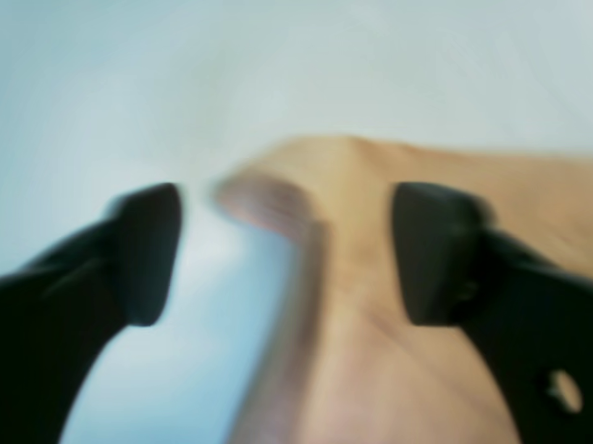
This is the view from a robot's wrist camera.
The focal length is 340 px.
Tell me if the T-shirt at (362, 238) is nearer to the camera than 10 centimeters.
nope

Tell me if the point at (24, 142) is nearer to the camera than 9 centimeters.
nope

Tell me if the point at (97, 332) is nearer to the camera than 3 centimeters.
nope

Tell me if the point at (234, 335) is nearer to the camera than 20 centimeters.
yep

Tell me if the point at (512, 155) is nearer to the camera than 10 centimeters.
nope

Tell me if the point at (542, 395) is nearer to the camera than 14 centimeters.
yep

